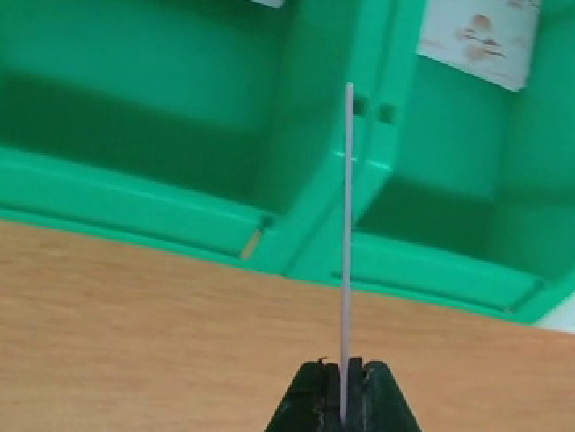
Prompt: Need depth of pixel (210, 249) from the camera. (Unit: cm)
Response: 22.2 cm

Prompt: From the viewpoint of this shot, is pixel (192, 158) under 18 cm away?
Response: No

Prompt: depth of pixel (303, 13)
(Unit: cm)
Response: 24.9 cm

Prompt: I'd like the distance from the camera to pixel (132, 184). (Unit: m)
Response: 0.202 m

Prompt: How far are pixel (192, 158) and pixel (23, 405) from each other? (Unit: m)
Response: 0.106 m

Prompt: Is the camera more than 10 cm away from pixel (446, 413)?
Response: Yes

